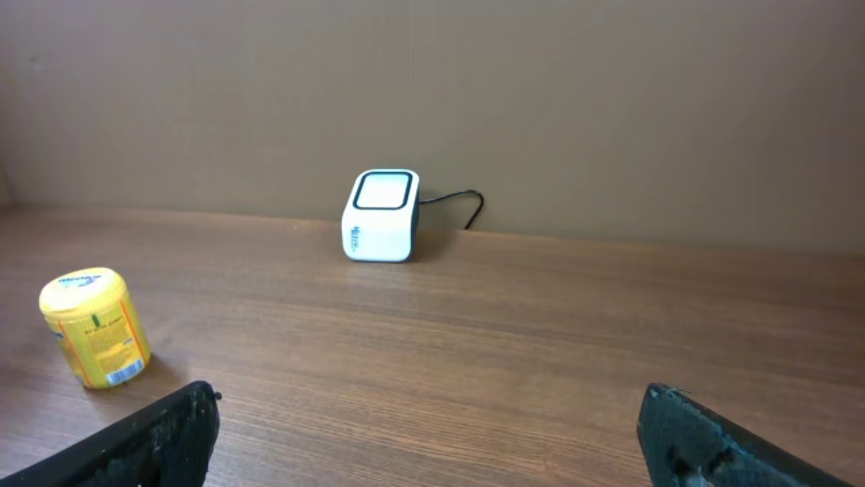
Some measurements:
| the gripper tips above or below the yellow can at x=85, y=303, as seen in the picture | below |
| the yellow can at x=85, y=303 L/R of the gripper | left |
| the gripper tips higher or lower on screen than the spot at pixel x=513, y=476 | higher |
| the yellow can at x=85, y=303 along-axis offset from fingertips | 8 in |
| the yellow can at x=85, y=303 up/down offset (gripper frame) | 4 in down |
